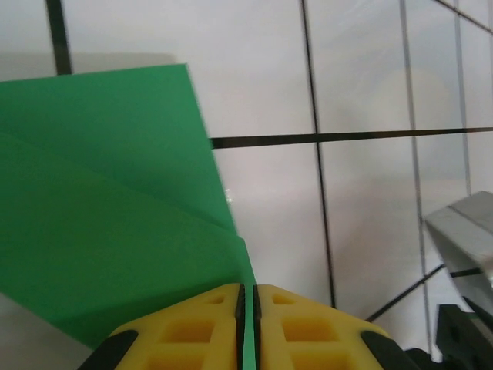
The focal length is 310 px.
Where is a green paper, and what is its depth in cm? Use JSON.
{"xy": [98, 254], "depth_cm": 7.5}
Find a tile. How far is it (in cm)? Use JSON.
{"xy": [240, 48], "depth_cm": 11.5}
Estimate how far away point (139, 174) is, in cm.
8.4
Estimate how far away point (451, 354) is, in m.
0.137
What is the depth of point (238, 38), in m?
0.114
